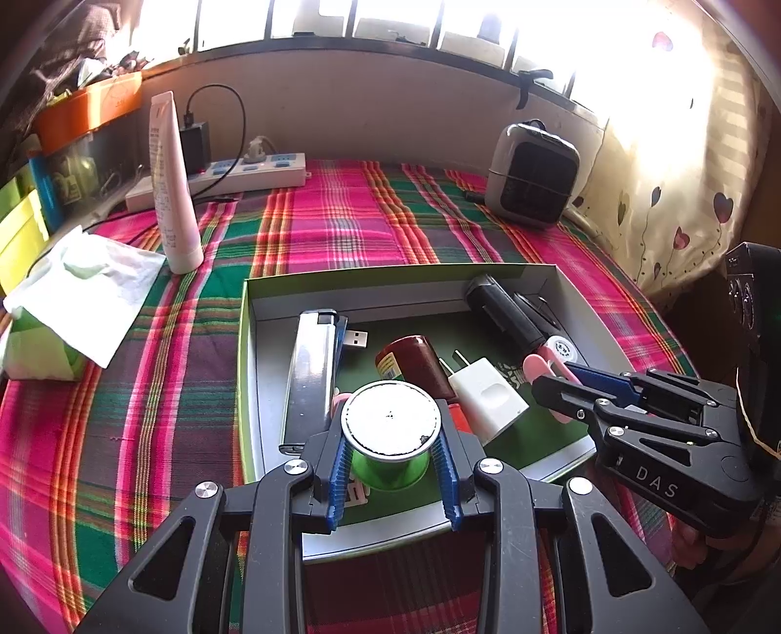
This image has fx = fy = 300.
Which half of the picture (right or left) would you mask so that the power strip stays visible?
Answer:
right
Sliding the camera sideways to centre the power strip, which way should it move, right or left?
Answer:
left
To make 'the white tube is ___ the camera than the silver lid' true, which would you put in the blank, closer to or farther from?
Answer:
farther from
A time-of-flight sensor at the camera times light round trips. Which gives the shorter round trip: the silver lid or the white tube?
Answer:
the silver lid
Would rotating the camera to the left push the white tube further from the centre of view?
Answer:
no
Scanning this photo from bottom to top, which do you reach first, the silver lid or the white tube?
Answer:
the silver lid
